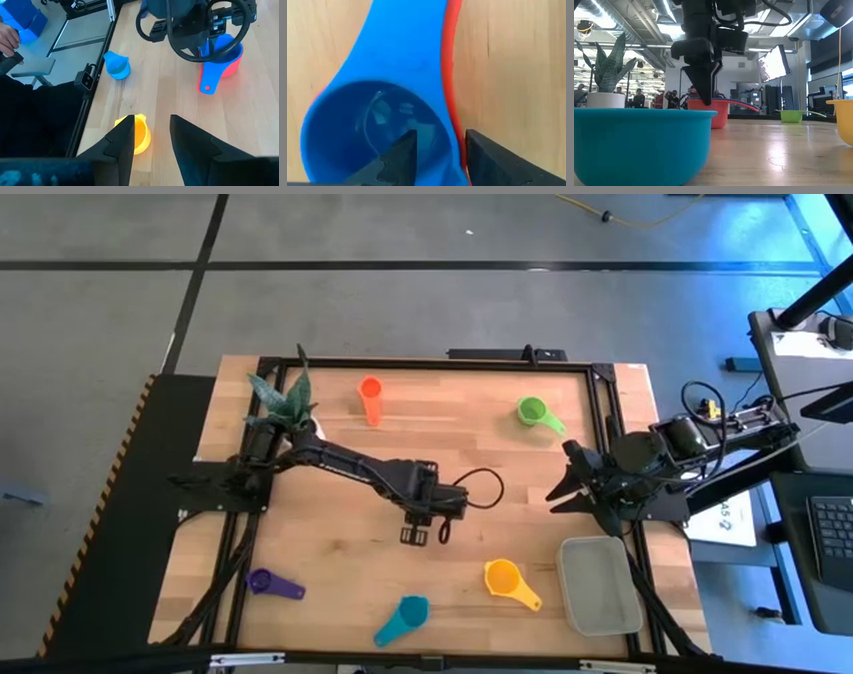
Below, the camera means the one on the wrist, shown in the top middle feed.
In the left-right direction, the blue cup located at [370, 121] is displaced from the claw by 4 cm left.
Counting only the direction the gripper points, the blue cup located at [370, 121] is ahead of the jaw tips by 3 cm.
